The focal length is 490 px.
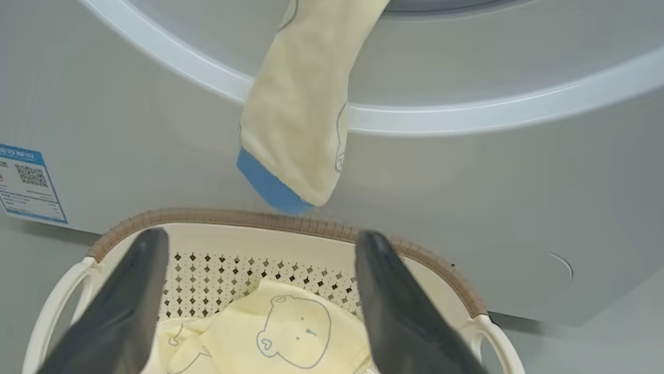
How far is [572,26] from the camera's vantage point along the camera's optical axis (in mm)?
292

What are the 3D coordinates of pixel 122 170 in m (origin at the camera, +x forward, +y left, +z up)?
(0.379, 0.170, 0.013)

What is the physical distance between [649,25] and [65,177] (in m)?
0.423

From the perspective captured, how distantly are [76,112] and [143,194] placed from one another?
0.321 feet

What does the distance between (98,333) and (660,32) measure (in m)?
0.323

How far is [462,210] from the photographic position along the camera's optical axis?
0.392 meters

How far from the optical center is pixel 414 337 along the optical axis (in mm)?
80

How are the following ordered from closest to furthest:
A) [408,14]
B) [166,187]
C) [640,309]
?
[408,14] < [166,187] < [640,309]

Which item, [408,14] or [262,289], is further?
[262,289]

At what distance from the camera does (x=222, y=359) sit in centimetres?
41.8

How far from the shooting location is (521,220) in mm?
398

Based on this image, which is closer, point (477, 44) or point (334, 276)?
point (477, 44)

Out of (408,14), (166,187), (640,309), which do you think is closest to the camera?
(408,14)

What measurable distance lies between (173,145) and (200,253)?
0.322ft

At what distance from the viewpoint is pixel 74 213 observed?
0.435 m

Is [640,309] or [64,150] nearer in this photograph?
[64,150]

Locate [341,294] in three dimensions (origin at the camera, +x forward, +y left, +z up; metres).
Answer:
(0.432, -0.007, -0.093)

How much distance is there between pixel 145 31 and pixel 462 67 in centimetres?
19.8

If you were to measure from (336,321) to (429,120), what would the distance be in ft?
0.668

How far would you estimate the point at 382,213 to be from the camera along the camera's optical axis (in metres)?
0.401

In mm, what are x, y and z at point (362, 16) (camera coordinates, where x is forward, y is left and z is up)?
(256, -16, 88)

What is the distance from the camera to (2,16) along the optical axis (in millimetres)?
270

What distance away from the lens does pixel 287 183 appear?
32.5 centimetres
